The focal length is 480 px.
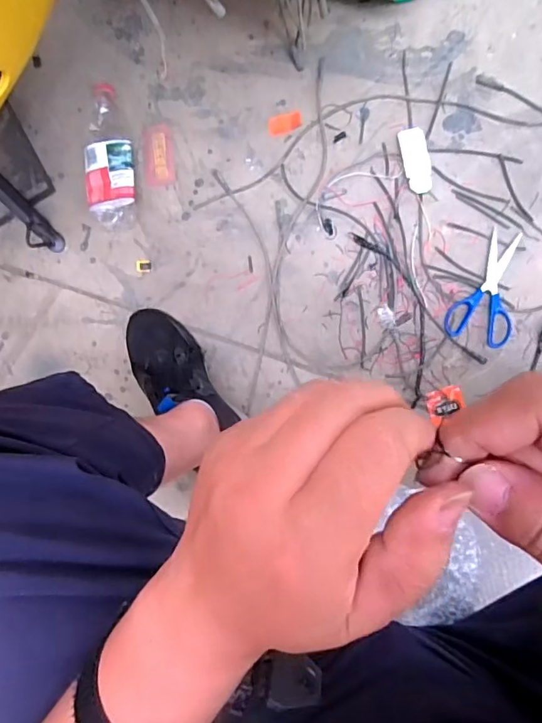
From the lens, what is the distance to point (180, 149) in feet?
2.42

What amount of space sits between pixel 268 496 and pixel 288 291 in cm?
60.0

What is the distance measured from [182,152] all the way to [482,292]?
19.31 inches

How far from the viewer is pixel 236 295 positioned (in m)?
0.74

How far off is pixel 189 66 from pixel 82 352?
47.0 centimetres

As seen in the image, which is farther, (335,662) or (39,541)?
(335,662)

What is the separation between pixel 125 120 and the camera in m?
0.74

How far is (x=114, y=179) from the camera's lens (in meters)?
0.71

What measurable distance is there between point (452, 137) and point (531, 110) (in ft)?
0.37

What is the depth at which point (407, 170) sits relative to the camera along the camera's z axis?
0.69 meters

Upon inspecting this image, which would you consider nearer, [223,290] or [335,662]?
[335,662]

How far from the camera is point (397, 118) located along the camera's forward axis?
27.37 inches

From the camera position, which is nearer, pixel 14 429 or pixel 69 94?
pixel 14 429

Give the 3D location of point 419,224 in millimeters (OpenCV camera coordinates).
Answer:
(215, -197, 696)

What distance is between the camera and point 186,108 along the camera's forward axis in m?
0.74

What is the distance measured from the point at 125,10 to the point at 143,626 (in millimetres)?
860

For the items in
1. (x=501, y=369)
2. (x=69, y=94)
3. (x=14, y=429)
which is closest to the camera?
(x=14, y=429)

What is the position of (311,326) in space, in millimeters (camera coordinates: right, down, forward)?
(61, -53, 724)

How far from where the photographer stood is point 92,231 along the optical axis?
0.76m

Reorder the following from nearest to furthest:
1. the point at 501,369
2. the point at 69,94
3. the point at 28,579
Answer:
the point at 28,579 → the point at 501,369 → the point at 69,94

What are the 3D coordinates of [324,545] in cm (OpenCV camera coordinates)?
(1.5, 5.2, 13.6)

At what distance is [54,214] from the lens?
2.525 ft

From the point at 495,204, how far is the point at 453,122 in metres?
0.13
